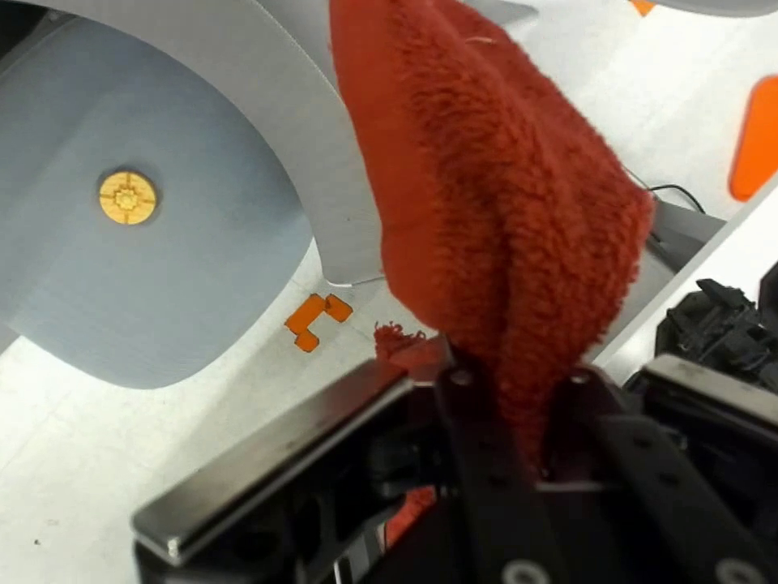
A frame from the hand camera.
Operator: Any idea how wide the yellow disc is in centimeters?
Robot: 7.3 centimetres
Operator: What distance separates the yellow disc from the camera in centimeters?
Robot: 79.6 centimetres
